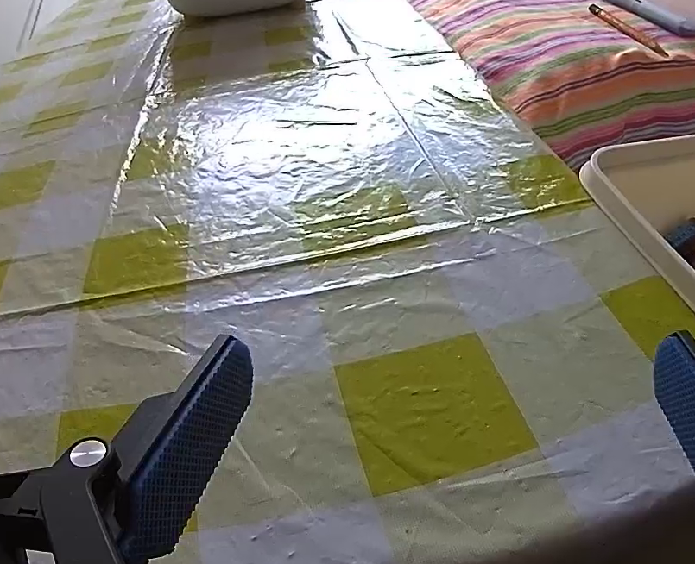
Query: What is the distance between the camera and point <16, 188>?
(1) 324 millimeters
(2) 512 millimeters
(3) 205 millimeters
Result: (1) 324 millimeters
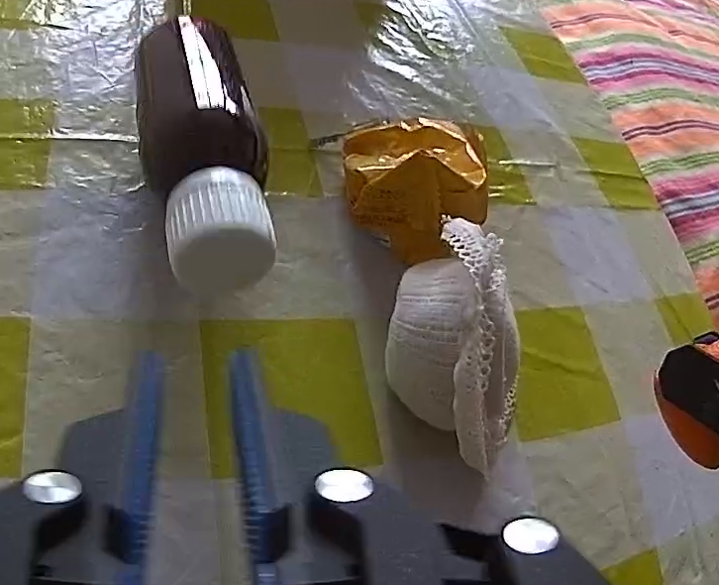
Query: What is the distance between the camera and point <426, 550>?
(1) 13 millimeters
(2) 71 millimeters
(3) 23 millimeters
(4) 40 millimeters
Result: (2) 71 millimeters
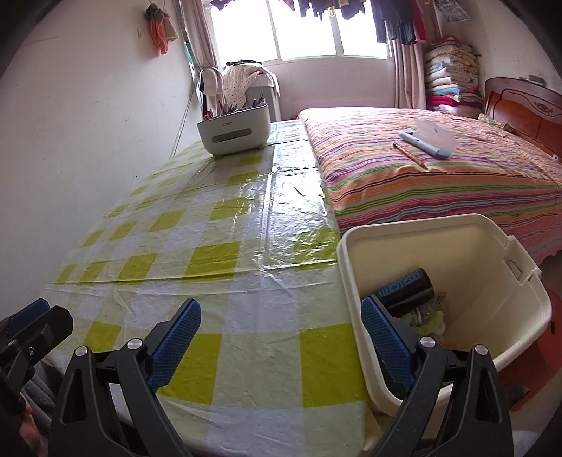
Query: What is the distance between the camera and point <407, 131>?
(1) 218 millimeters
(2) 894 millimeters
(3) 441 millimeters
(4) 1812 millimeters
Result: (3) 441 millimeters
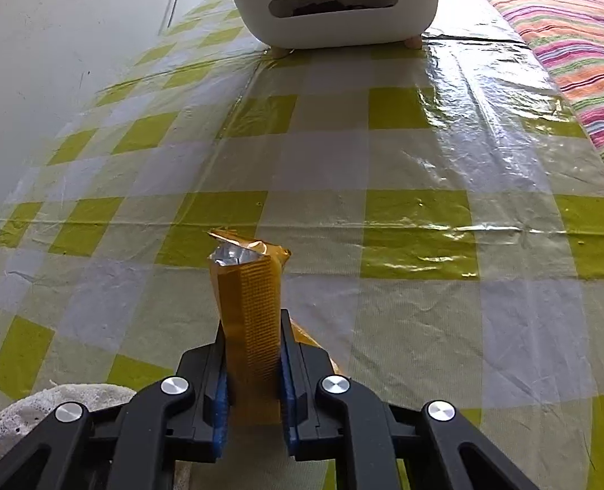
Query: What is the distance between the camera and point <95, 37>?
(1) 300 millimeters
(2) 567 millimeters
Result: (2) 567 millimeters
